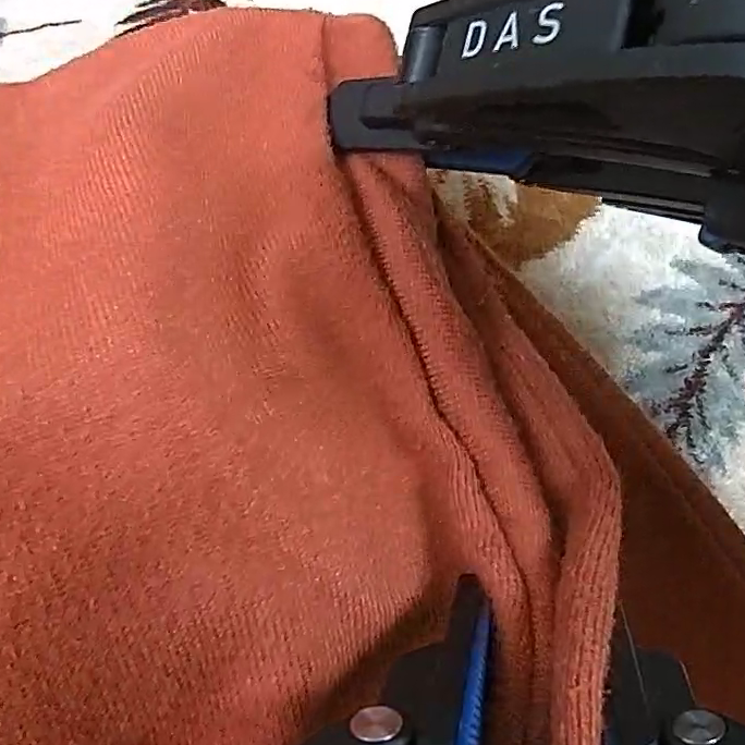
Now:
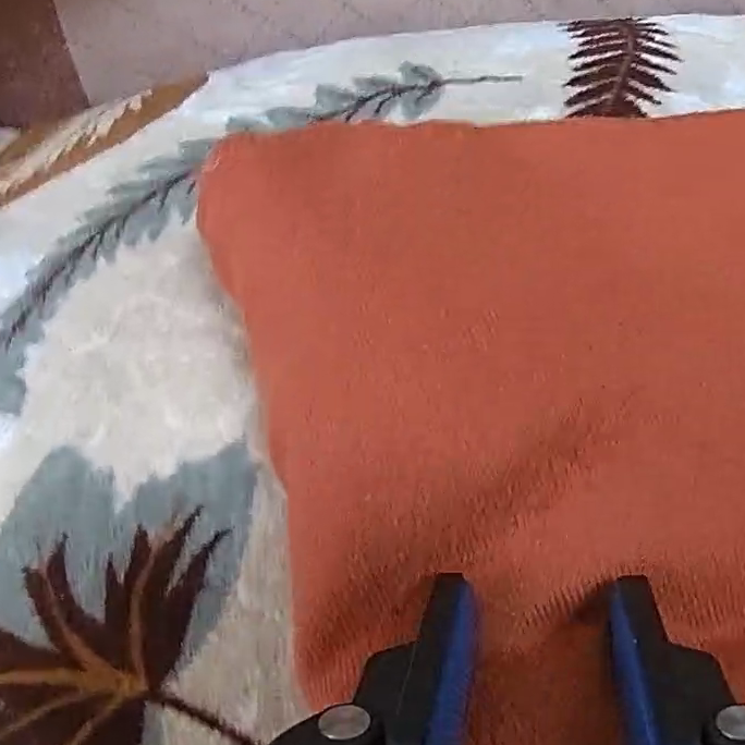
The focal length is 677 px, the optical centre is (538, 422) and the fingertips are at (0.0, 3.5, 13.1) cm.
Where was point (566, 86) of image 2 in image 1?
[119, 24]
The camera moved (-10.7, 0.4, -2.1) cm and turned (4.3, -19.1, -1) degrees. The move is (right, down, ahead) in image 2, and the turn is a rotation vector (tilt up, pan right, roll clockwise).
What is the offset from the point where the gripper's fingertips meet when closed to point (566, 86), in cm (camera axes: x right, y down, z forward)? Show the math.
In image 1: (119, 24)
Lens distortion: too large to triangulate
Depth by eye ≈ 28.2 cm
Right of the camera ≈ 1.3 cm
Down from the camera ≈ -15.4 cm
Offset = (right, down, depth) − fingertips = (1.3, -15.4, 28.2) − (0.0, 3.5, 13.1) = (1.3, -18.9, 15.1) cm
Between the fingers? no
